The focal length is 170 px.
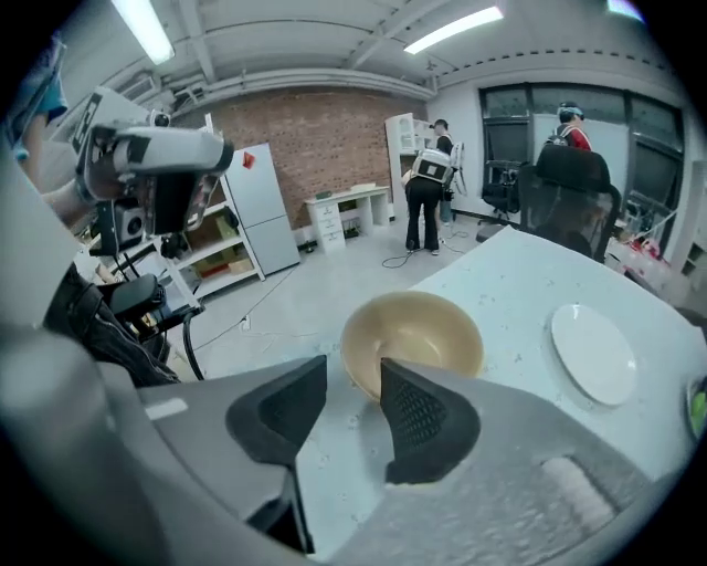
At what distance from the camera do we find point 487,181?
2543mm

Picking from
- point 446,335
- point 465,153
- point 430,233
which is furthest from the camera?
point 465,153

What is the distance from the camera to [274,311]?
147.5cm

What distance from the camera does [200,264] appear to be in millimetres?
1917

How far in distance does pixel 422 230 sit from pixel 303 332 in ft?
7.143

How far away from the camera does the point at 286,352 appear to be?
1091 millimetres

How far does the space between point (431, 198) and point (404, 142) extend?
171.7 cm

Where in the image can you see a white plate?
[593,350]

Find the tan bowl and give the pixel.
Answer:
(413, 337)

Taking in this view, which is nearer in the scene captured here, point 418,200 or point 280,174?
point 418,200

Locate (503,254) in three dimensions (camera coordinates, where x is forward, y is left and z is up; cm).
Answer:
(27.9, -31.1, 4.5)

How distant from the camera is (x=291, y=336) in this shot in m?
1.205

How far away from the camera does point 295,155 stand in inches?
80.69

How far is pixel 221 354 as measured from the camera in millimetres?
1101

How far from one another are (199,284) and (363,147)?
10.920 feet

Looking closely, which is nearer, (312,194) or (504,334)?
(504,334)

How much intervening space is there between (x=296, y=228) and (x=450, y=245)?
2272 mm

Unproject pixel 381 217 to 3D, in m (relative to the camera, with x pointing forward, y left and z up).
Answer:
(2.650, -0.456, 0.978)

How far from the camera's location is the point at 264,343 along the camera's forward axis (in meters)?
1.172
